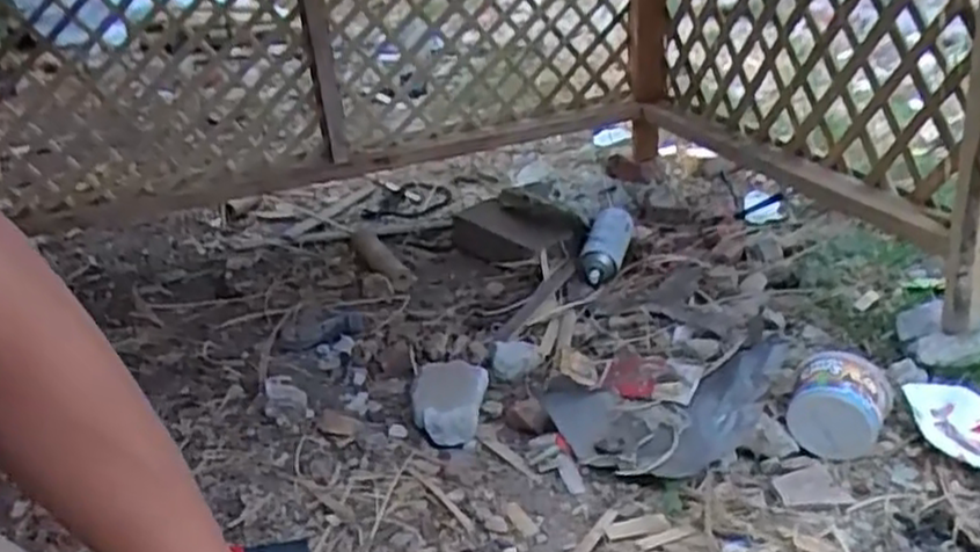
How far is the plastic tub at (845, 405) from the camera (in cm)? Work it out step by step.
Endpoints: (839, 350), (839, 460)
Physical span: about 12.2 cm
Span in the image = 460 - 350 = 110 px
Focal length: about 850 px
Depth = focal length * physical span / span in the image = 850 * 12.2 / 110 = 94.3 cm
